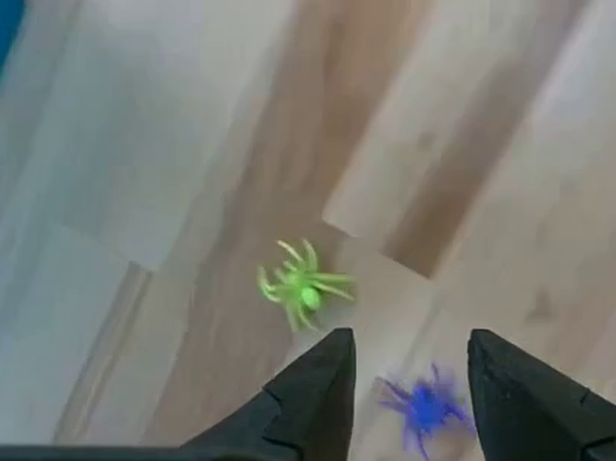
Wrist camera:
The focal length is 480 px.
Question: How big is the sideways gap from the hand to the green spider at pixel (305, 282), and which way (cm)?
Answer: 3.5 cm to the left, more or less.

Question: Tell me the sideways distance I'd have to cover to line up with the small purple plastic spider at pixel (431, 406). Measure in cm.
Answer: Close to 1.1 cm to the right.

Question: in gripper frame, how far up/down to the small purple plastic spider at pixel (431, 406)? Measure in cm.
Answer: Move 5.1 cm down.

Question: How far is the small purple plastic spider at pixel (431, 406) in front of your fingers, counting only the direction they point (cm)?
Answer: Roughly 5.2 cm.

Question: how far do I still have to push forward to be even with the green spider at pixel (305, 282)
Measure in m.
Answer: 0.065 m.

